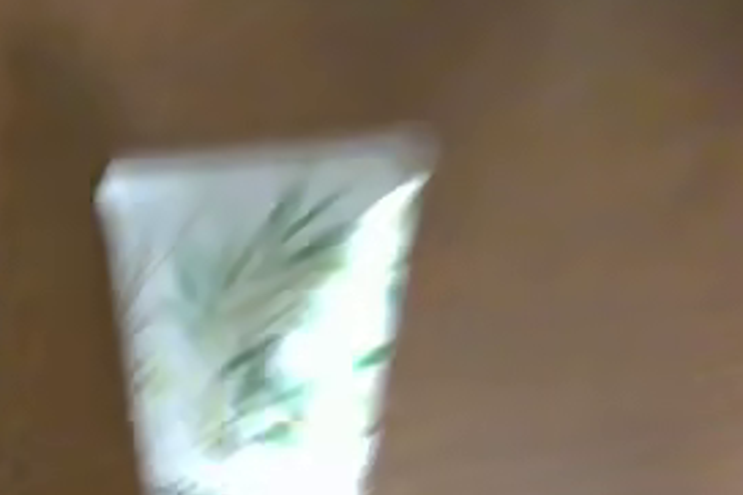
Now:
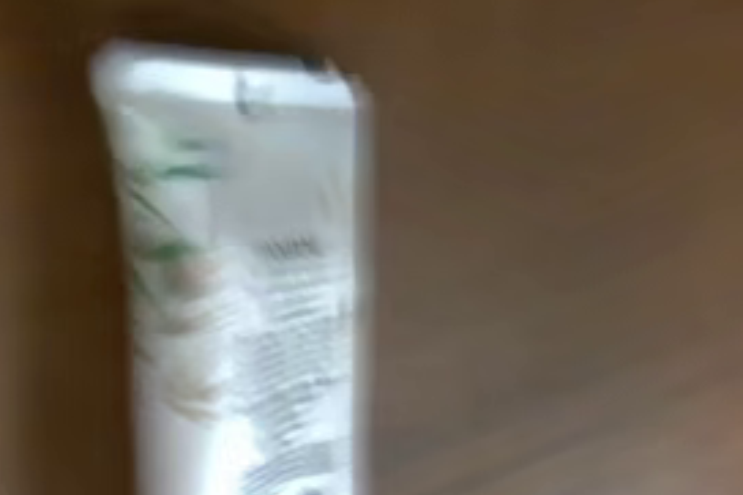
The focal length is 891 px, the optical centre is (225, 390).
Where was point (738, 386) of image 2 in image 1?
out of view
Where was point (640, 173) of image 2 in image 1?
[714, 370]
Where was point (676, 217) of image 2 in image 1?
out of view
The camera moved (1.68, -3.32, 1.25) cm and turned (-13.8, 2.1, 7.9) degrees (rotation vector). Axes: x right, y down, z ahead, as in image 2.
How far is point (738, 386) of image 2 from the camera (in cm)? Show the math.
Match in image 1: out of view, so can't triangulate
Depth ≈ 35.7 cm
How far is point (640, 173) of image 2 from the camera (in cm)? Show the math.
Match in image 1: (714, 370)
Lens distortion: small
Without the rotation = (714, 370) rotated by (13.8, -2.1, -7.9) degrees = (670, 85)
Parallax in y = 85 - 173 = -88 px
Pixels from centre = 85 - 390 = -305 px
Depth = (focal length * move down - pixels from centre * move ahead) / parallax = (891 * (-3.32) - (-305) * 1.25) / (-88) = (-2958.12 - (-381.25)) / (-88) = -2576.87 / (-88) = 29.3 cm
